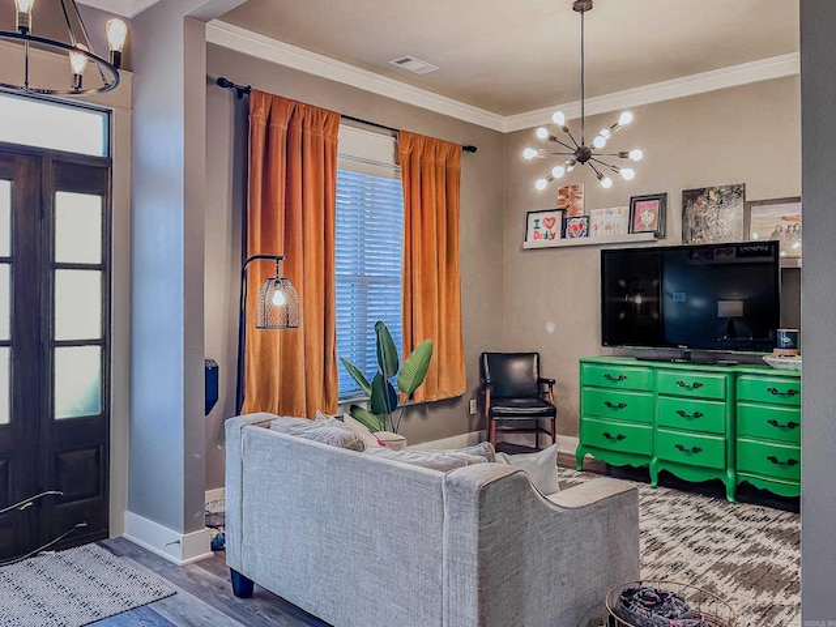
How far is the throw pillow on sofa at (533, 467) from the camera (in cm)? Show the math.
Endpoints: (496, 459), (557, 459)
Real size: about 21.2 cm
Apparent size = 557 - 496 = 61 px
Focal length: about 690 px
Depth = focal length * real size / apparent size = 690 * 21.2 / 61 = 239.8 cm
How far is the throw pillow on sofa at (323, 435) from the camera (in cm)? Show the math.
Endpoints: (271, 421), (364, 445)
Real size: about 37.6 cm
Apparent size = sqrt((364 - 271)^2 + (445 - 421)^2) = 96 px
Depth = focal length * real size / apparent size = 690 * 37.6 / 96 = 270.2 cm
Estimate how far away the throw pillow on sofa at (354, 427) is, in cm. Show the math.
Endpoints: (319, 410), (384, 447)
Real size: about 34.9 cm
Apparent size = sqrt((384 - 319)^2 + (447 - 410)^2) = 75 px
Depth = focal length * real size / apparent size = 690 * 34.9 / 75 = 321.1 cm
